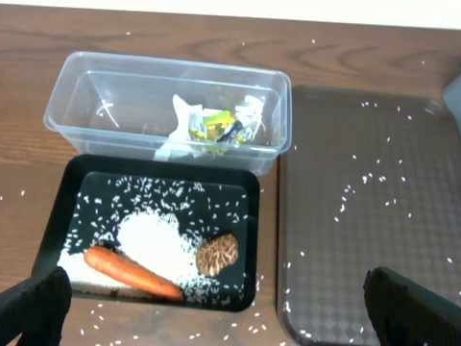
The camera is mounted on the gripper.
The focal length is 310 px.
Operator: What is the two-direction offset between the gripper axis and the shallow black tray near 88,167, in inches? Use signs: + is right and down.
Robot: -7.6, 4.8
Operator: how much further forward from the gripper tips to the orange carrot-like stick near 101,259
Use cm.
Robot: 23.2
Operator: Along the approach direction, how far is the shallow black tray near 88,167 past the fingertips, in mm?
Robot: 343
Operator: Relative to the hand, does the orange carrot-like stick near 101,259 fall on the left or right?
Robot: left
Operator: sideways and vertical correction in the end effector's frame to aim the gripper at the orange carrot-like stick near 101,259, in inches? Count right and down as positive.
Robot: -5.9, 7.7
